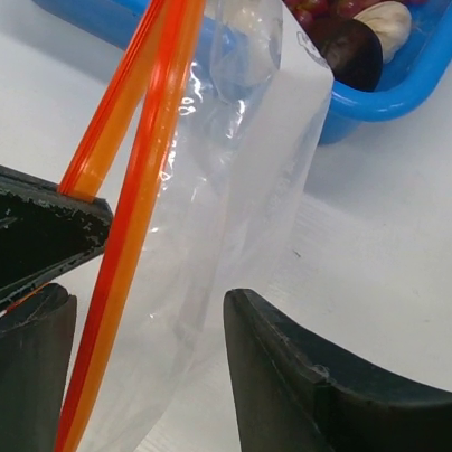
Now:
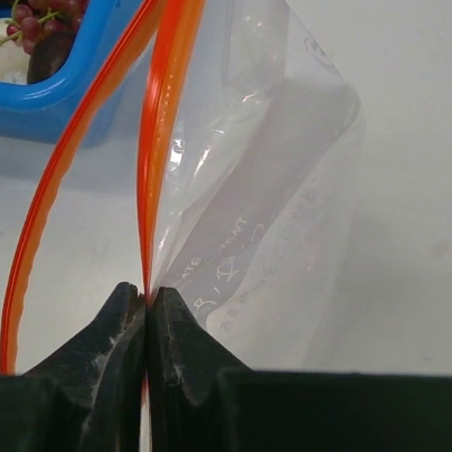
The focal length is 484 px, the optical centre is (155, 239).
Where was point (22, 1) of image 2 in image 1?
out of view
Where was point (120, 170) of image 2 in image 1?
[344, 181]
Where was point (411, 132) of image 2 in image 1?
out of view
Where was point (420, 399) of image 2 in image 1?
on the gripper
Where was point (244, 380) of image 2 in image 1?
on the gripper
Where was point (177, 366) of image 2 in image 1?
on the gripper
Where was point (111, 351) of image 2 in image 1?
on the gripper
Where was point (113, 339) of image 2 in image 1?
on the gripper
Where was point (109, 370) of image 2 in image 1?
on the gripper
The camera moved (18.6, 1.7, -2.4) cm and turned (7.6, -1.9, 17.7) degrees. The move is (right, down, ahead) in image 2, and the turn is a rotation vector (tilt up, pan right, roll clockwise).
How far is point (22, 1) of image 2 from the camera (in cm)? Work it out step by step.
In image 1: out of view, so can't triangulate
Estimated depth ≈ 46.1 cm
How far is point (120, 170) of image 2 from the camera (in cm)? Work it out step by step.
In image 1: (344, 181)
Lens distortion: small
With the camera's turn undone = (344, 181) rotated by (-7.6, 1.9, -17.7) degrees = (343, 187)
Shift in x = 343 - 120 = 223 px
Pixels from centre = 343 - 155 = 188 px
Depth = (focal length * move right - pixels from centre * move ahead) / shift = (484 * 18.6 - 188 * (-2.4)) / 223 = (9002.4 - (-451.2)) / 223 = 9453.6 / 223 = 42.4 cm
